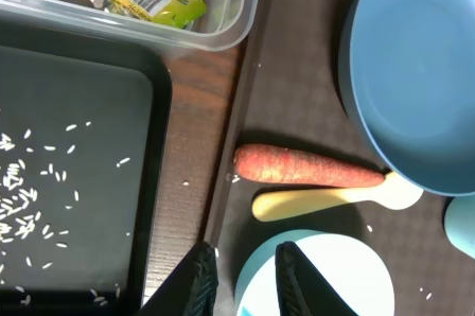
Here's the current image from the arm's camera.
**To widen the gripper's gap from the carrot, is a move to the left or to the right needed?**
Left

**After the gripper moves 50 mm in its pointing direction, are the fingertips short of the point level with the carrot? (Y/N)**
Y

